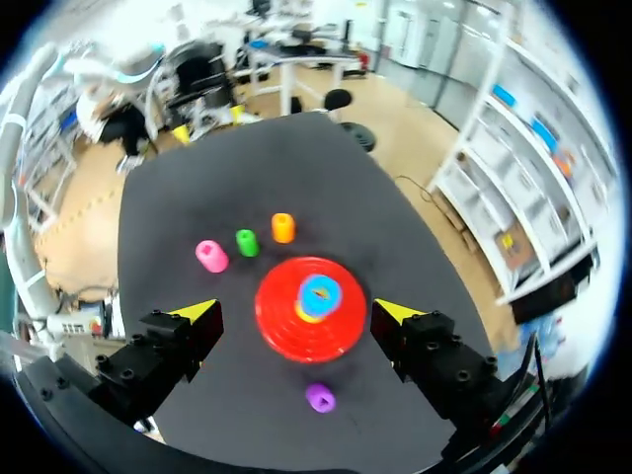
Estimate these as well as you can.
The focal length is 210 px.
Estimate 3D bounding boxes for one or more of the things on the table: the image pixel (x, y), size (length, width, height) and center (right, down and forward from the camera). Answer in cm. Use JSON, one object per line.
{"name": "pink cylinder", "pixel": [209, 253], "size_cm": [4.1, 4.0, 5.4], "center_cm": [-16.8, 3.7, 31.4]}
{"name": "green cylinder", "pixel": [246, 239], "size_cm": [2.9, 2.5, 5.2], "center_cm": [-11.0, 1.5, 33.4]}
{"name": "orange cylinder", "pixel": [282, 224], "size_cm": [3.8, 3.0, 5.1], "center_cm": [-5.5, -1.2, 35.5]}

